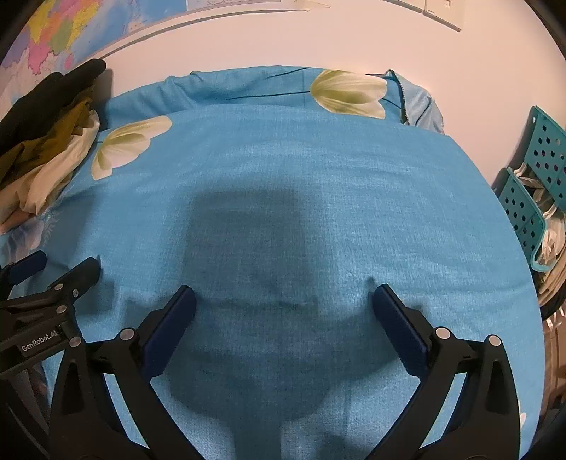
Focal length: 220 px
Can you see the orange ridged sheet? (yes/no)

No

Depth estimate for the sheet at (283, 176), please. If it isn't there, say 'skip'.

0.17 meters

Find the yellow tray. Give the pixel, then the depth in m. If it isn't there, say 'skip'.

skip

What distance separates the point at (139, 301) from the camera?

0.11 meters

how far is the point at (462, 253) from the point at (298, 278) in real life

0.13 meters

